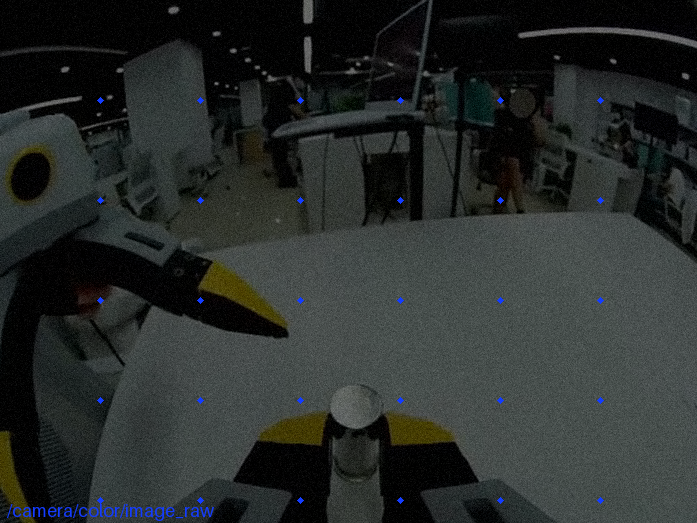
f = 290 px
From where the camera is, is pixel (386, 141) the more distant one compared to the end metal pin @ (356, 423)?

yes

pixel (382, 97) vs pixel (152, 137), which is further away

pixel (152, 137)

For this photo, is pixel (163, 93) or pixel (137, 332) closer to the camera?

pixel (137, 332)

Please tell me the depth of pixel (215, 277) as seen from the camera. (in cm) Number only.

12.7

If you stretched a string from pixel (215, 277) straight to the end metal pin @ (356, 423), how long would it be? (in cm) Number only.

9.0

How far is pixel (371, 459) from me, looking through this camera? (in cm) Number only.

10.9

